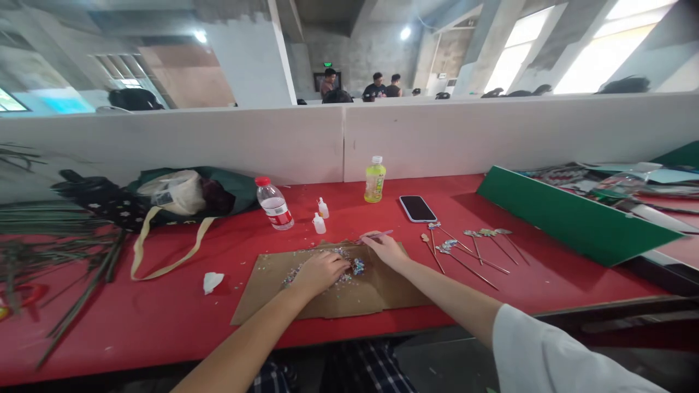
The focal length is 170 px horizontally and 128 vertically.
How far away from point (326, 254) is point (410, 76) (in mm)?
7351

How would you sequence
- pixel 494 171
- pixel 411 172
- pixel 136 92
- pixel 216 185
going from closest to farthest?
pixel 216 185, pixel 494 171, pixel 411 172, pixel 136 92

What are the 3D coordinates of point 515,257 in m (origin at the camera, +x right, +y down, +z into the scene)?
(0.420, 0.190, 0.427)

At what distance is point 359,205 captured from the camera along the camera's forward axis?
655 mm

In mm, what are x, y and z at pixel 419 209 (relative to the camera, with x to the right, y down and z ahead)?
(259, 50, 595)

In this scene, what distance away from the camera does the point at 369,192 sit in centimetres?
62.0

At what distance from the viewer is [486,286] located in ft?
1.183

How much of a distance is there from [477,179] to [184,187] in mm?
1157

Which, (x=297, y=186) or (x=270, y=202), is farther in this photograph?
(x=297, y=186)

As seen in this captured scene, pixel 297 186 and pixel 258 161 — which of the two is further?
pixel 297 186

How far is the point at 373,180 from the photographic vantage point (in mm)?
581

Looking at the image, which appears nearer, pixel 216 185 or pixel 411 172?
pixel 216 185

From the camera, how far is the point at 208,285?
371 millimetres

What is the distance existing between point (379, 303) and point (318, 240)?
245 millimetres

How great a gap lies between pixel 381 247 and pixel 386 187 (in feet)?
1.416

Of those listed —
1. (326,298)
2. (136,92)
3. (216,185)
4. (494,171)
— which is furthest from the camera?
(136,92)

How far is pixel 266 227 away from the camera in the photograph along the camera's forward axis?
1.876 ft

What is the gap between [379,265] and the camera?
40.8cm

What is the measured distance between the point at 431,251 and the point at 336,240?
0.247 meters

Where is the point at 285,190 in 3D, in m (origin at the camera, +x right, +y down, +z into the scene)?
(-0.261, -0.051, 0.785)

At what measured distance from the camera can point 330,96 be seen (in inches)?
36.95

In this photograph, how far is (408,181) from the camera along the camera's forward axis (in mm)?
771

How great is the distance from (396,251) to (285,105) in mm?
1849
